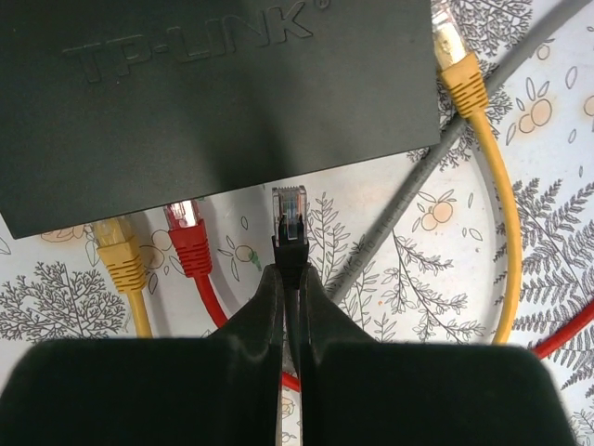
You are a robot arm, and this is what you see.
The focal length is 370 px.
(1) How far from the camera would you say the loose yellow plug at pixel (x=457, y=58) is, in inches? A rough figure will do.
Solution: 5 inches
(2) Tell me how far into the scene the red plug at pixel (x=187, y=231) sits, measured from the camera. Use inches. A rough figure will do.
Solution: 6 inches
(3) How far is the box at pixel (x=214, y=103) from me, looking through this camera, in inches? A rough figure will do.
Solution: 5 inches
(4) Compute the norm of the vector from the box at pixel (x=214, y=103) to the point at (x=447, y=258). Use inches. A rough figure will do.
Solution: 5 inches
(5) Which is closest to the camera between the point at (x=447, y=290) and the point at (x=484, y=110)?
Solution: The point at (x=484, y=110)
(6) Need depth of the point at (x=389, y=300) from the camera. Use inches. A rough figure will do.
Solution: 7 inches
